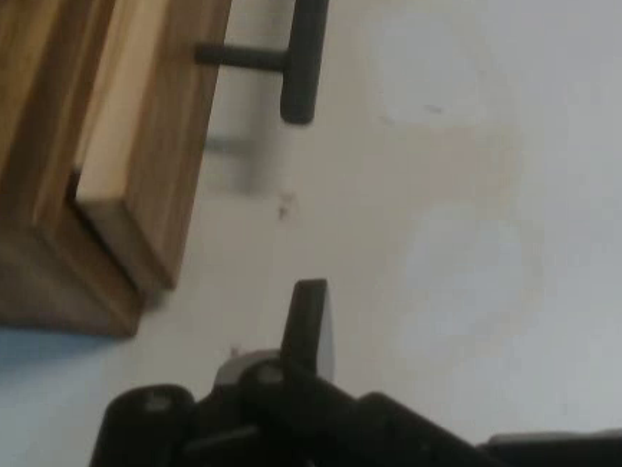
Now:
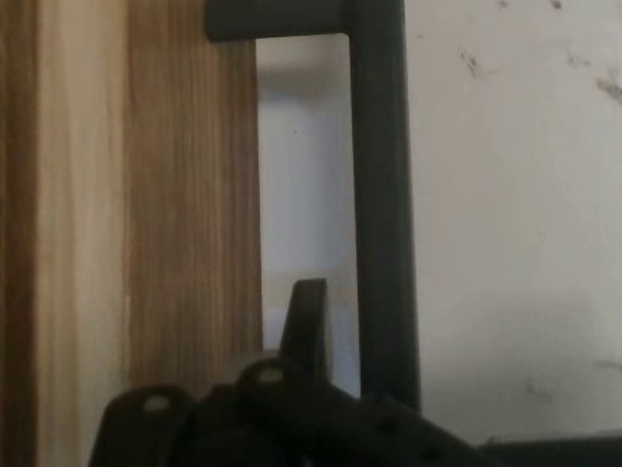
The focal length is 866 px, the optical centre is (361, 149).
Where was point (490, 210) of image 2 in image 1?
[373, 22]
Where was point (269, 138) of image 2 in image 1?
out of view
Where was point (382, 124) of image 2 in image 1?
out of view
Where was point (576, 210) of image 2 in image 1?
[424, 27]
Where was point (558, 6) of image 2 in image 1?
out of view
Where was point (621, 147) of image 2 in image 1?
[454, 0]
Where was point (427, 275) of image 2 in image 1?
[329, 50]
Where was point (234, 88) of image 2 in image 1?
out of view
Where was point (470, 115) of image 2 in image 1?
out of view
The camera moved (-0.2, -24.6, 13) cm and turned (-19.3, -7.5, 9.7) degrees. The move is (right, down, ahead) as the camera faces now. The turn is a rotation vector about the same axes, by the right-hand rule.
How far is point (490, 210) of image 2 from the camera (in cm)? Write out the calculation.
Match in image 1: (373, 22)
Lens distortion: small
Without the rotation = (373, 22) rotated by (19.3, 7.5, -9.7) degrees = (444, -317)
Parallax in y = -317 - 210 = -527 px
Pixels from centre = -317 - 149 = -466 px
Depth = (focal length × move down - pixels from centre × move ahead) / parallax = (866 × (-24.6) - (-466) × 13) / (-527) = (-21303.6 - (-6058)) / (-527) = -15245.6 / (-527) = 28.9 cm
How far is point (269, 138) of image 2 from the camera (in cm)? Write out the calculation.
Match in image 1: out of view, so can't triangulate
Estimated depth ≈ 30.5 cm
